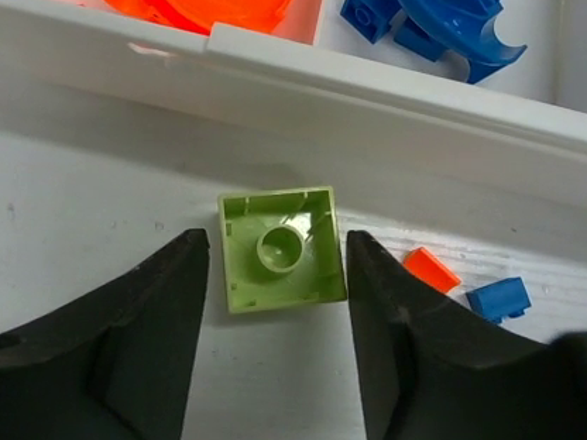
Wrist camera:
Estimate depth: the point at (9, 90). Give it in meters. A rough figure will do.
0.17 m.
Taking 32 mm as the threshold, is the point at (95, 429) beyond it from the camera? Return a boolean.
True
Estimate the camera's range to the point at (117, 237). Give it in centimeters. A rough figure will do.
17 cm.
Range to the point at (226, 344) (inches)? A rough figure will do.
6 in.
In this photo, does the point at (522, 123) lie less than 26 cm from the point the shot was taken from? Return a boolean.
True
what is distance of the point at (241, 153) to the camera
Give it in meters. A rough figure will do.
0.17 m.
